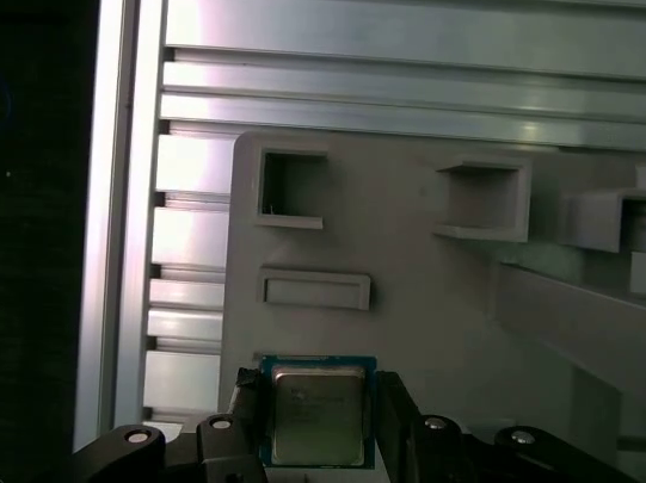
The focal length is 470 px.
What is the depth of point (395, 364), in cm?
25.3
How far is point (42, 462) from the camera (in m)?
1.115
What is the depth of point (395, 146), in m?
0.253
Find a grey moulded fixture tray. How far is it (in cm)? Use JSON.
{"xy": [486, 185], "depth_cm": 24.5}
